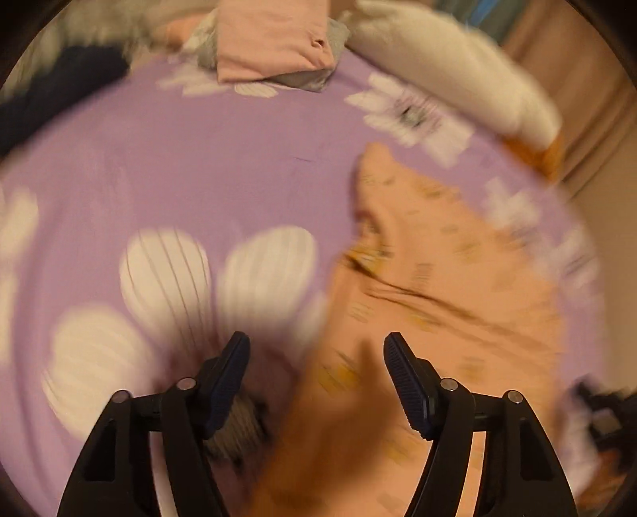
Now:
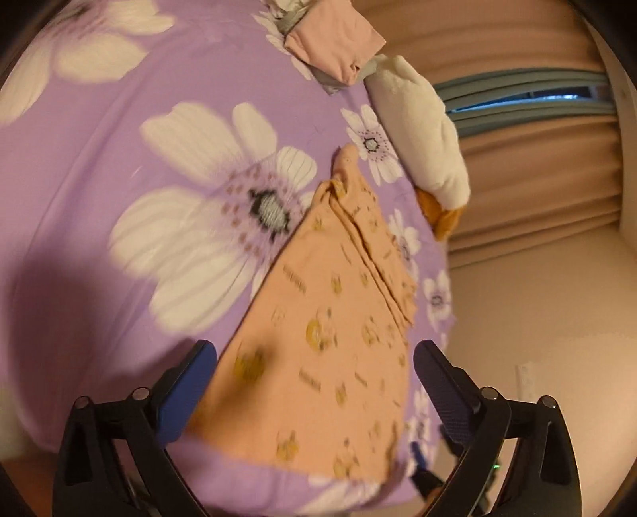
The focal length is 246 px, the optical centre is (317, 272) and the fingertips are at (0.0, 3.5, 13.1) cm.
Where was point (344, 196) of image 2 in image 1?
[386, 264]
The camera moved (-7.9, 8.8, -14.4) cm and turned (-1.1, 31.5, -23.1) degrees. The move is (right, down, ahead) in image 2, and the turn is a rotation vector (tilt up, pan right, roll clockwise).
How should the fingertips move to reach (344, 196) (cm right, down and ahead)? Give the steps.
In image 1: (386, 264)
Lens distortion: small
Corrected for the turn = (386, 264) rotated by (1.1, -31.5, 23.1) degrees = (250, 259)
Parallax in x = 250 - 344 = -94 px
Pixels from centre = 250 - 317 = -67 px
Depth = (focal length × move right - pixels from centre × move ahead) / parallax = (246 × (-7.9) - (-67) × (-14.4)) / (-94) = (-1943.4 - 964.8) / (-94) = -2908.2 / (-94) = 30.9 cm
Right of the camera ≈ 3.5 cm
Down from the camera ≈ -9.9 cm
From the fingertips = (right, down, depth) - fingertips = (3.5, -9.9, 30.9) - (0.0, 3.5, 13.1) = (3.5, -13.4, 17.8) cm
Between the fingers? no
